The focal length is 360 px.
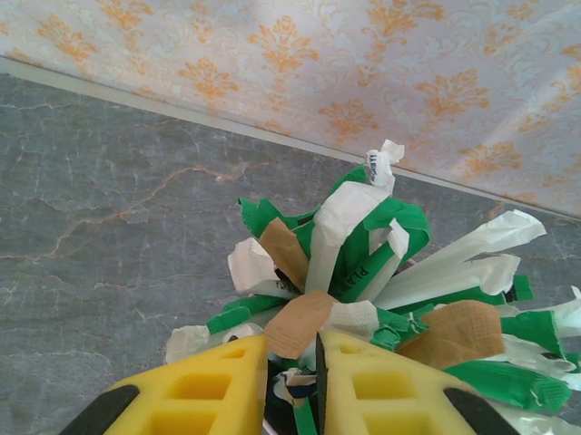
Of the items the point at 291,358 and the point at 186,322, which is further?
the point at 186,322

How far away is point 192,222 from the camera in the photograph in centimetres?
33.3

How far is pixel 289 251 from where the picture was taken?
0.118 m

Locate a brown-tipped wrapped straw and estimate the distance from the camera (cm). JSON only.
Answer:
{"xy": [300, 322], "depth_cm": 10.0}

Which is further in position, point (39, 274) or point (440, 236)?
point (440, 236)

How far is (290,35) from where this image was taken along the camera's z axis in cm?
27.5

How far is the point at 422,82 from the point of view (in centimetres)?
28.5

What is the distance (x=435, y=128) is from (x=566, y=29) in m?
0.118

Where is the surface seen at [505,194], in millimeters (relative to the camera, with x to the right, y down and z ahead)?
(242, -26, 391)

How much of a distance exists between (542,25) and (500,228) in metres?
0.170

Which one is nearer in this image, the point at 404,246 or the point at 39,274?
the point at 404,246

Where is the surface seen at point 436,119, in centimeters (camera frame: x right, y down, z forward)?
(13.3, -8.8, 31.6)

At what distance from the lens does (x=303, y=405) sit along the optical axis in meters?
0.111

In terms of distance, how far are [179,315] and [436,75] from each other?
28.6 centimetres

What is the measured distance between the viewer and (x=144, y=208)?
1.091 ft

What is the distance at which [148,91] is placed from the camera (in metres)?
0.383

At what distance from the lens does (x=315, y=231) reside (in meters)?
0.123

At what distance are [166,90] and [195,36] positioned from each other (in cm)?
9.2
